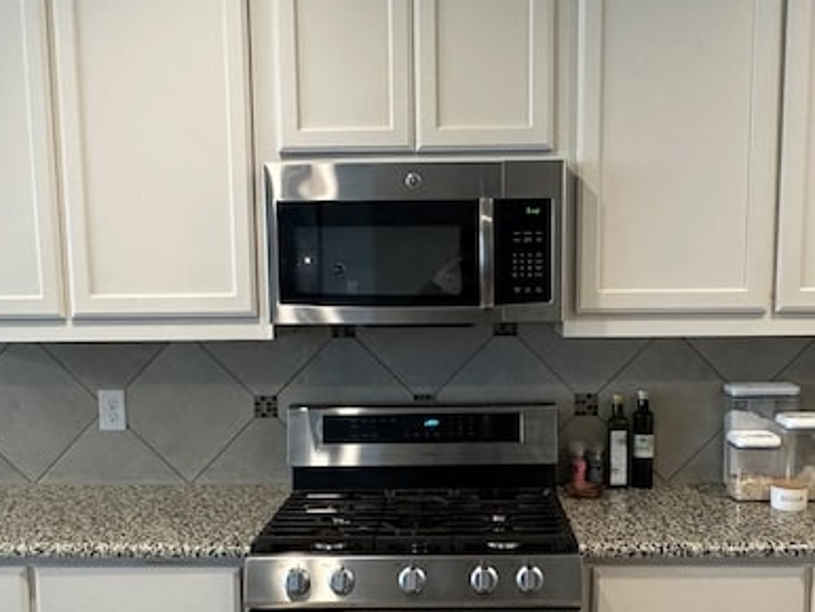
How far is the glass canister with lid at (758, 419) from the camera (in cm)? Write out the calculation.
Opposite edges: (761, 381), (761, 501)
Real size ≈ 32.7 cm
Size in the image = 501 - 381 = 120 px
Focal length ≈ 840 px
Distance = focal length × real size / size in the image = 840 × 32.7 / 120 = 228.9 cm
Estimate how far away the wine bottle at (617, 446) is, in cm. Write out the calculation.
Opposite edges: (619, 394), (617, 488)
Real size ≈ 26.3 cm
Size in the image = √((619 - 617)² + (488 - 394)²) = 94 px
Distance = focal length × real size / size in the image = 840 × 26.3 / 94 = 235.0 cm
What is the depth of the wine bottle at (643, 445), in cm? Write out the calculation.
Opposite edges: (643, 390), (643, 488)
Real size ≈ 27.6 cm
Size in the image = 488 - 390 = 98 px
Distance = focal length × real size / size in the image = 840 × 27.6 / 98 = 236.6 cm
